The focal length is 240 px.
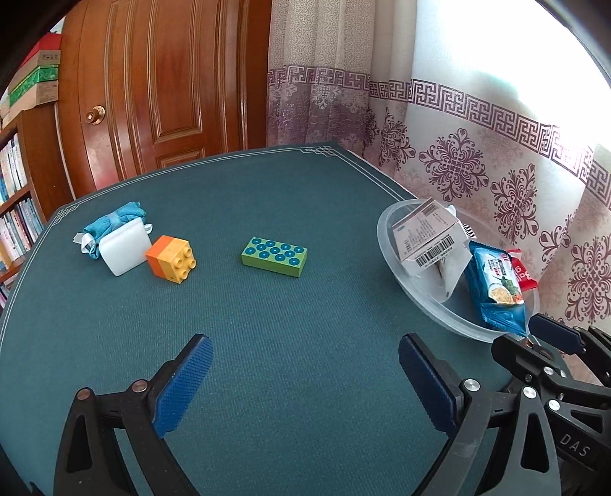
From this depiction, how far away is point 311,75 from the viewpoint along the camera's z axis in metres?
0.41

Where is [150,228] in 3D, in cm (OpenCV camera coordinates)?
(-21.3, -5.4, 26.4)

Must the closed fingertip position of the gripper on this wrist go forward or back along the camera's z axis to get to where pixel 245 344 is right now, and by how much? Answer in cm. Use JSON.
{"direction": "forward", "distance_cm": 4.3}

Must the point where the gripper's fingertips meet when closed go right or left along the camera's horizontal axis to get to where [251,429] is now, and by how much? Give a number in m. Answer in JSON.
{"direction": "left", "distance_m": 0.037}

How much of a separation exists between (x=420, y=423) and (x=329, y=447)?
69 mm

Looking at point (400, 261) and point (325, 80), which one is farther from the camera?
point (325, 80)

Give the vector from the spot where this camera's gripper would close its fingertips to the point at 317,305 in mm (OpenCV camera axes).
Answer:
(9, -2, 74)

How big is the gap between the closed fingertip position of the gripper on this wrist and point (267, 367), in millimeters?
58

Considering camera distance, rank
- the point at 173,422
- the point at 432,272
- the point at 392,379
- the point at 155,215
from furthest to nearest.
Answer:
the point at 155,215, the point at 432,272, the point at 392,379, the point at 173,422

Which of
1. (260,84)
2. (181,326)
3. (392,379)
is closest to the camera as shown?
(392,379)

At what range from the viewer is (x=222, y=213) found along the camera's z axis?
0.985 ft

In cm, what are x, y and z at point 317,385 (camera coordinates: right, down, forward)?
(0.7, 8.4, 15.4)

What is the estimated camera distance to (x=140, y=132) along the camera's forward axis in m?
0.57

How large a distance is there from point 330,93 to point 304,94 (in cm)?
6.1

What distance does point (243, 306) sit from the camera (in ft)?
0.65

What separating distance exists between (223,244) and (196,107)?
2.356 feet

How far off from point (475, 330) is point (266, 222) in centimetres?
25.6

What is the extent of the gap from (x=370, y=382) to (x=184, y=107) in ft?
3.03

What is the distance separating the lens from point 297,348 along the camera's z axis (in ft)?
0.57

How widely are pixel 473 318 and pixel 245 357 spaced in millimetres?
219

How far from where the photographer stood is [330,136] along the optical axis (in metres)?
0.54

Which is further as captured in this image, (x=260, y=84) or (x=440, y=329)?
(x=260, y=84)

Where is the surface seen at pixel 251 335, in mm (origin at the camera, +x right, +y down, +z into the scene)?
(-45, 54, 180)

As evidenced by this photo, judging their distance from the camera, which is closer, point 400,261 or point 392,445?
point 392,445

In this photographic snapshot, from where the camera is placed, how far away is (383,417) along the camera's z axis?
136mm

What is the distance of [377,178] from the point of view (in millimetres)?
413

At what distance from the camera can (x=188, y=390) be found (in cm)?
8.1
